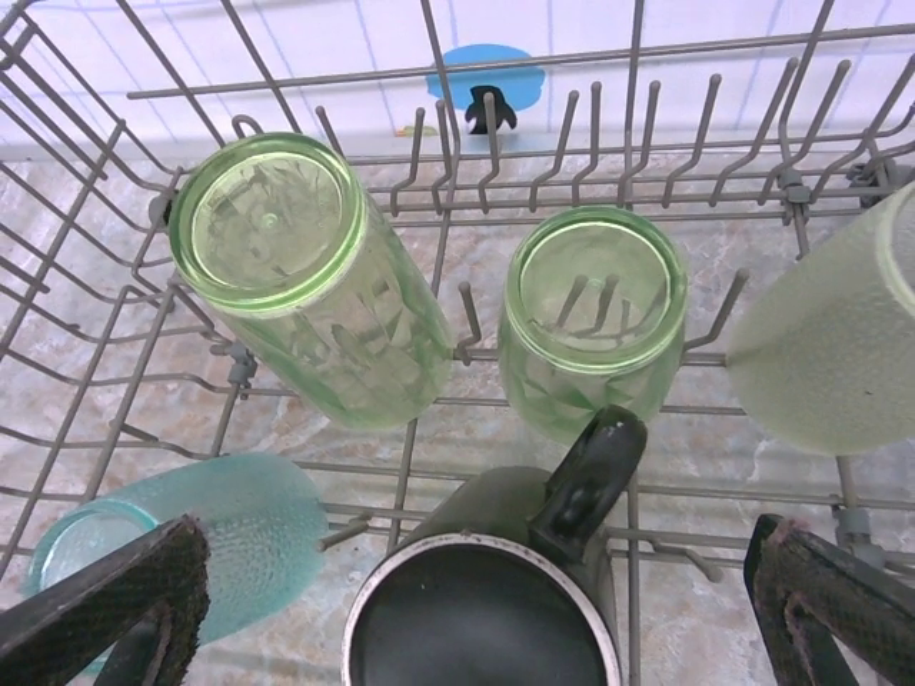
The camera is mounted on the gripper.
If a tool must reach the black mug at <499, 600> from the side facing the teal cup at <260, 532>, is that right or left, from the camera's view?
left
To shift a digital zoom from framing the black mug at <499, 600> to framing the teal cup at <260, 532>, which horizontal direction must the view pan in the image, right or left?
left
